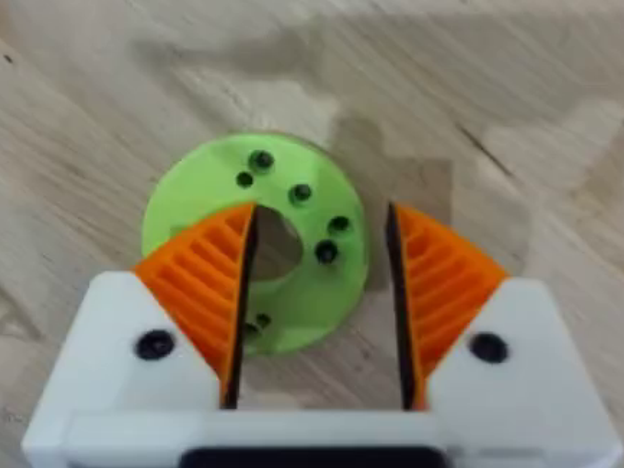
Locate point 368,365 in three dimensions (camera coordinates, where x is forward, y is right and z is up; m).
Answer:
(0.237, 0.025, -0.058)

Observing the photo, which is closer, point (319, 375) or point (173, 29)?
point (173, 29)

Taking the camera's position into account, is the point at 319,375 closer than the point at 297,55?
No

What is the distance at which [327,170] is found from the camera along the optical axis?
201mm

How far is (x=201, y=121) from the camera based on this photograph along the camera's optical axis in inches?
8.57

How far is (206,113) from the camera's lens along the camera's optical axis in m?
0.217

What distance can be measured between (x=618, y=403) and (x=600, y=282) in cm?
5.8

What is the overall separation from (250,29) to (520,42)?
4.27 inches

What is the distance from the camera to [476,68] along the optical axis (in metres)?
0.210

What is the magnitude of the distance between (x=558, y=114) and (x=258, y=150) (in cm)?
12.2

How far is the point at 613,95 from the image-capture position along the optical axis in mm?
210

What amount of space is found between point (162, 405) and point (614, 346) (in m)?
0.199

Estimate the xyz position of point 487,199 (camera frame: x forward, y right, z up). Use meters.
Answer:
(0.220, 0.074, 0.015)

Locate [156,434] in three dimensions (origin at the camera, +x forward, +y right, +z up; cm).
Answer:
(11.5, -3.3, -4.3)

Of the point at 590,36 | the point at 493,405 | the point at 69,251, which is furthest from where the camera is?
the point at 69,251

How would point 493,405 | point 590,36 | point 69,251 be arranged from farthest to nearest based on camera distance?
point 69,251 > point 590,36 > point 493,405

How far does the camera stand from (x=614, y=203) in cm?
21.9

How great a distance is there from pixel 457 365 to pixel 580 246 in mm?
124

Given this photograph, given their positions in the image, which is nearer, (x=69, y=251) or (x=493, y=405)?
(x=493, y=405)

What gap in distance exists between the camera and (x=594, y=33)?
20.5cm

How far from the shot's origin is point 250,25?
8.24 inches

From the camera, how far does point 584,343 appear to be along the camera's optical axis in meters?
0.232

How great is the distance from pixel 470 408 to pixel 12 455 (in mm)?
231
